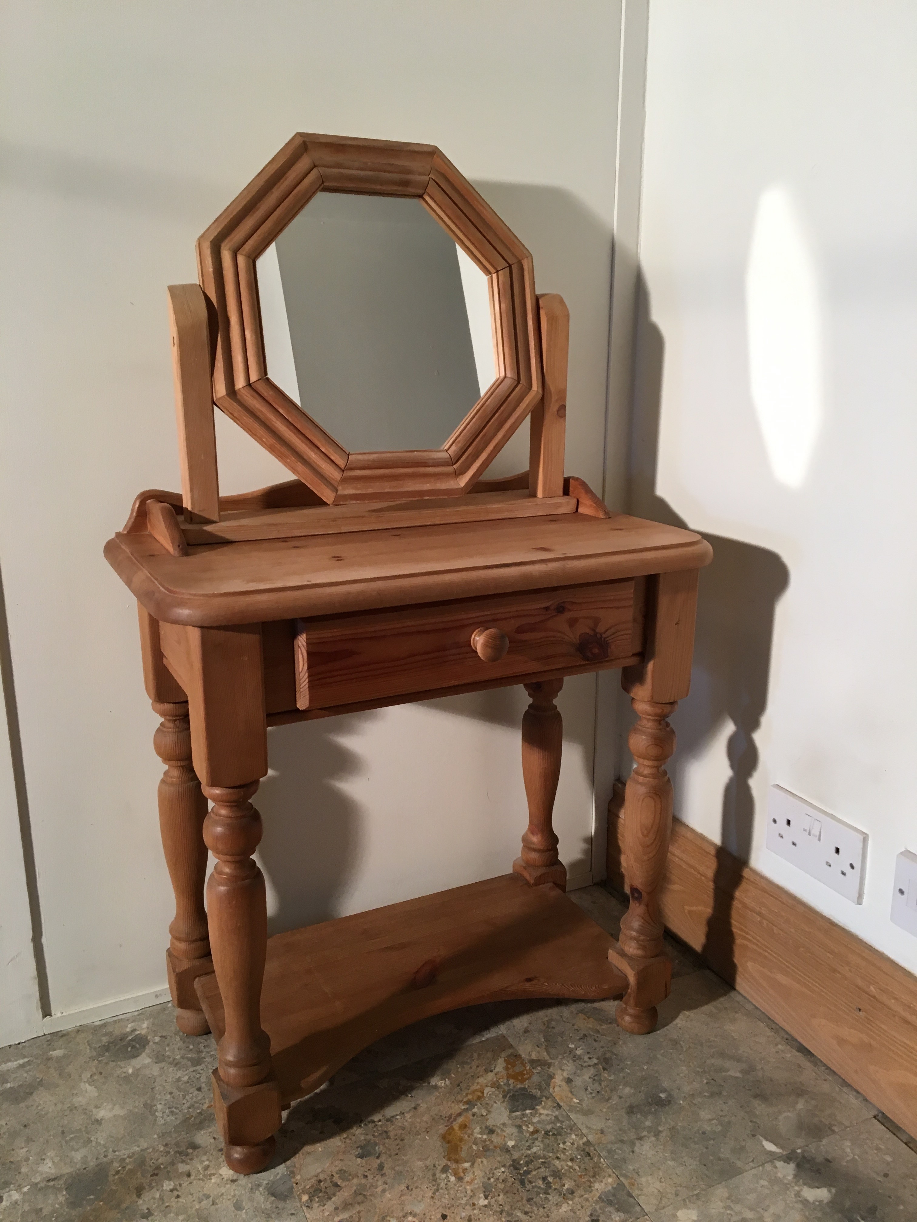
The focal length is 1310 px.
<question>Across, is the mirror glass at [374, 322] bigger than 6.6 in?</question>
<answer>yep</answer>
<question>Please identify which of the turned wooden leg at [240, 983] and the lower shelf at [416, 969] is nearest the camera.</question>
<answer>turned wooden leg</answer>
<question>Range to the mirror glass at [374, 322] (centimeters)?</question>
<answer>167.8</answer>
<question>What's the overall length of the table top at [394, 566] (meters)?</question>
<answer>0.668</answer>
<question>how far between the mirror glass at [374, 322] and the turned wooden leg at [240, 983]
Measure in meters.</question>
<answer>0.828</answer>
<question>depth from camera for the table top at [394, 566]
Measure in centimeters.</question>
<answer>148.0</answer>
